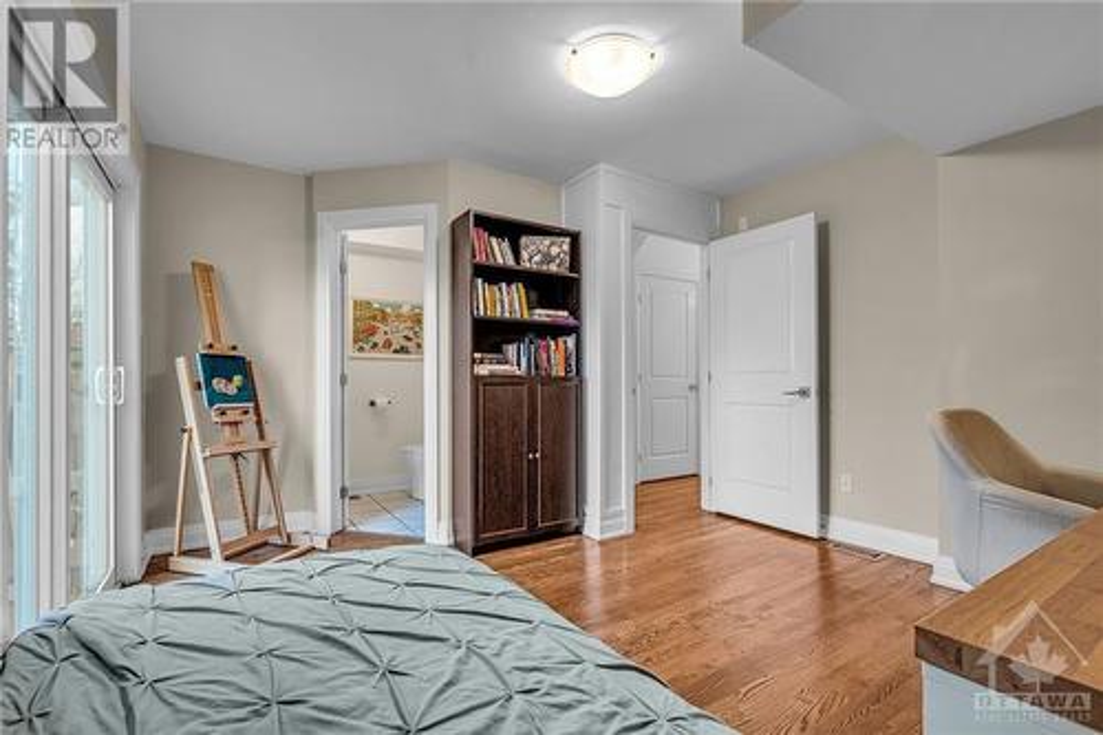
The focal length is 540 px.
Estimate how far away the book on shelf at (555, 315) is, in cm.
357.4
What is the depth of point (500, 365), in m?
3.348
